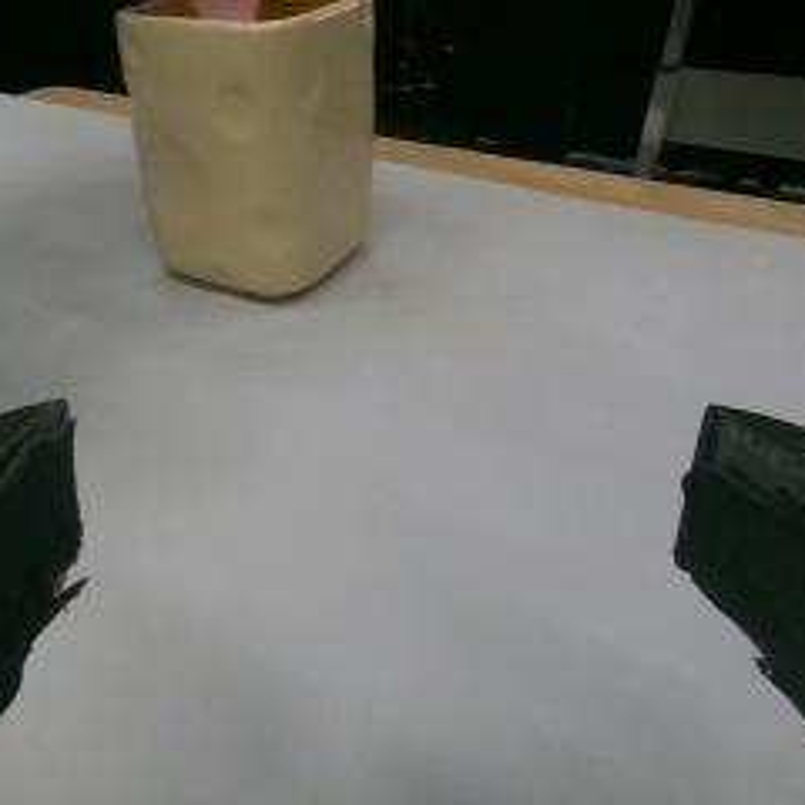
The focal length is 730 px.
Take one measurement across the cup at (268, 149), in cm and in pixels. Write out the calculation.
Real size: about 9.9 cm
Edge pixels: (135, 149), (370, 149)
Size in the image = 370 - 135 = 235 px
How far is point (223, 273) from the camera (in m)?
0.312
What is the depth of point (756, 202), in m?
0.428
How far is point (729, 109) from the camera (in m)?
1.458
